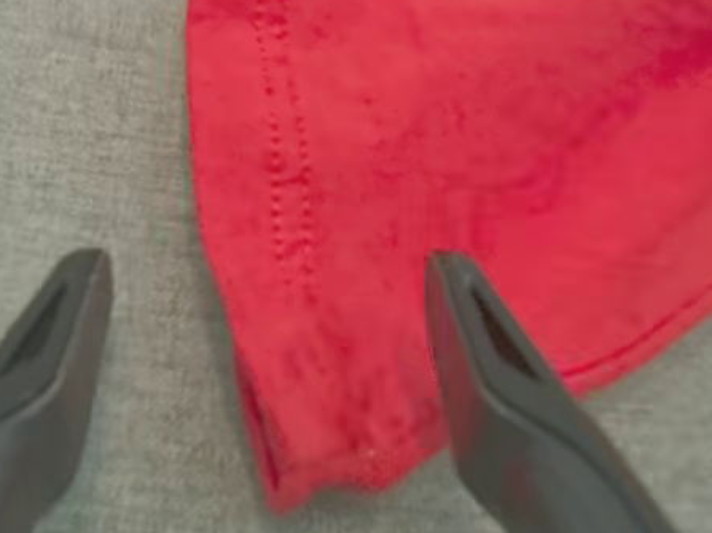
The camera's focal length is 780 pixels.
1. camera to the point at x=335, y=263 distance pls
124 mm
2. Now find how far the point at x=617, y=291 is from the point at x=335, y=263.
50 mm
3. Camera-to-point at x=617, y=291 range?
139 mm
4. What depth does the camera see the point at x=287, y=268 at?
120 mm
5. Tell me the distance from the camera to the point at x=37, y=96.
127 mm
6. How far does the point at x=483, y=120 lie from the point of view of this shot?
144 mm
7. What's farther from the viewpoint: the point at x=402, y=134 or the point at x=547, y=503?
the point at x=402, y=134
